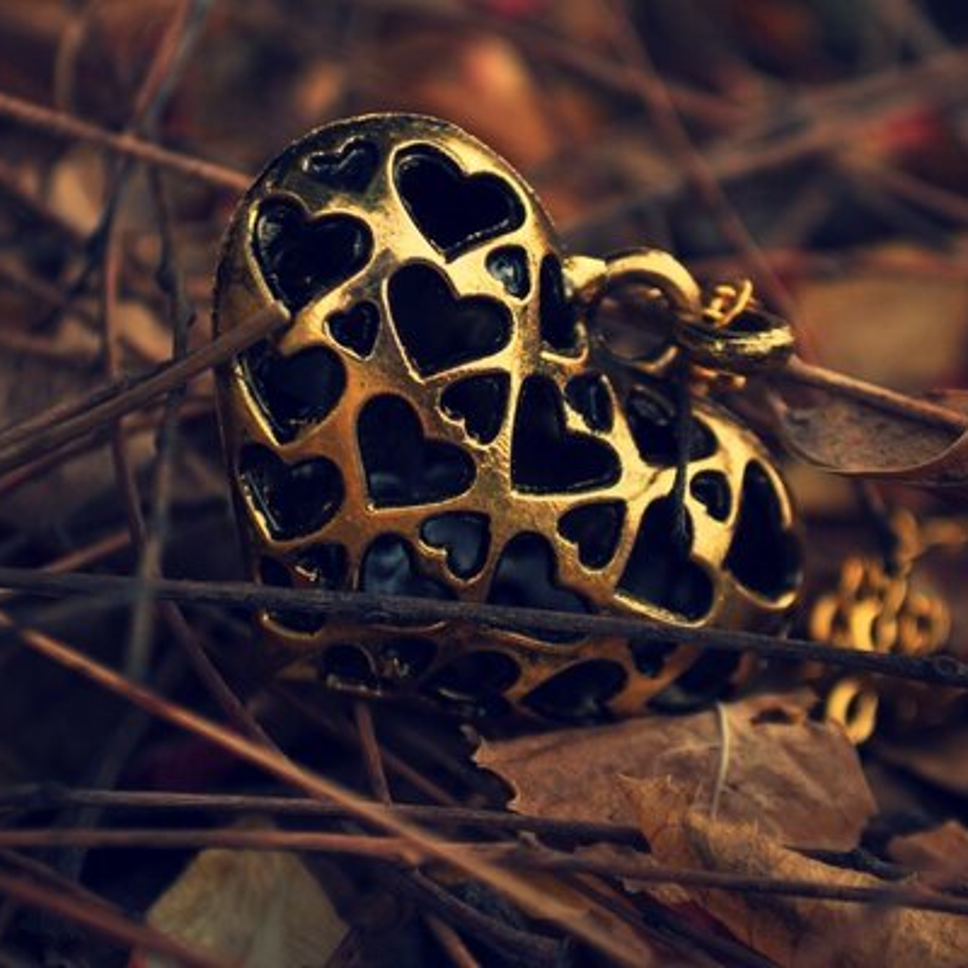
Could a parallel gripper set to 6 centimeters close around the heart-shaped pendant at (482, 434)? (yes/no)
Yes.
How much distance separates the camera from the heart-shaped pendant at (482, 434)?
I'd say 9.7 centimeters.
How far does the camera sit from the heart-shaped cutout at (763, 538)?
It's about 10.6 centimeters away.
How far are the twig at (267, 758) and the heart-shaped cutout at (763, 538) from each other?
It's about 2.7 centimeters.
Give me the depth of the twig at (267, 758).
Looks like 9.3 centimeters.
